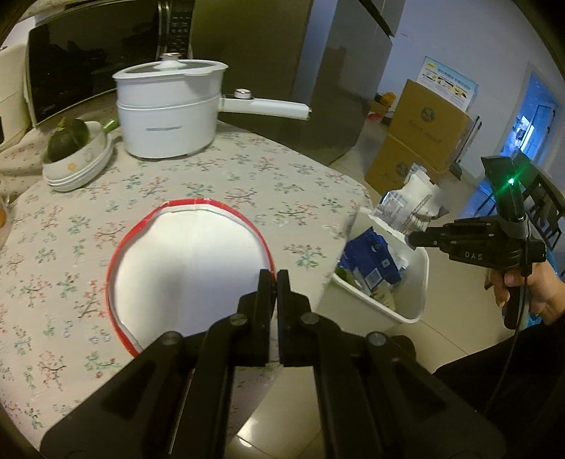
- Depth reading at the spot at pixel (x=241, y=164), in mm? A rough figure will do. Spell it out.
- three hundred ninety-eight millimetres
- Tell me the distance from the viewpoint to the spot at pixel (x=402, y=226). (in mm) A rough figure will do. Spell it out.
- two hundred thirty-two millimetres
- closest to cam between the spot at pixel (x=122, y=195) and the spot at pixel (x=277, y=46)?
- the spot at pixel (x=122, y=195)
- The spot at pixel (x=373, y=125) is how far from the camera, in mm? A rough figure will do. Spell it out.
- one thousand nine hundred sixty-five millimetres
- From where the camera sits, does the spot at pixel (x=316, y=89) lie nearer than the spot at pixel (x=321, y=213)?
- no
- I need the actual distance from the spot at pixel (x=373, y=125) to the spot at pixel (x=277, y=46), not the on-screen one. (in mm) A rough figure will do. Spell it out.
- one thousand nine hundred thirty-one millimetres
